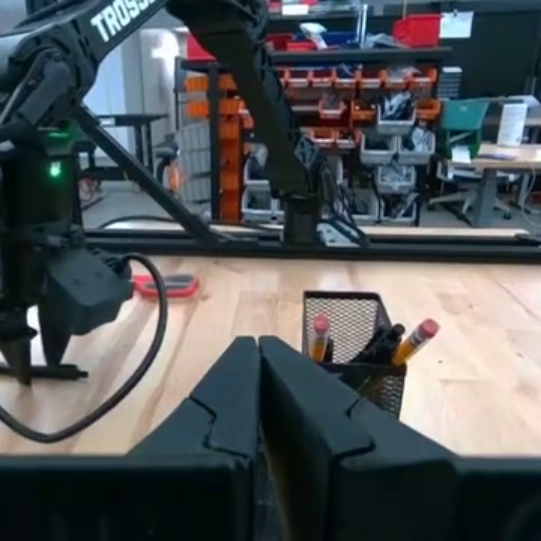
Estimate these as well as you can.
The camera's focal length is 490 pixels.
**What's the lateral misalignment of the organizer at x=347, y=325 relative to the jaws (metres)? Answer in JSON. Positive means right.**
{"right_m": 0.088}

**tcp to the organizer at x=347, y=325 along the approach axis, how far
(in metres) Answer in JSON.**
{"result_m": 0.210}

